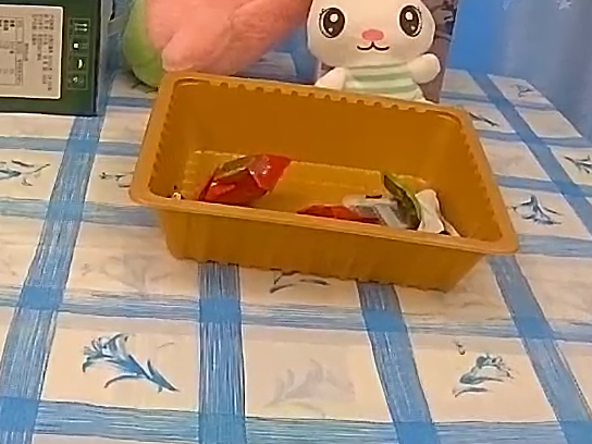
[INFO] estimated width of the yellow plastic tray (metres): 0.272
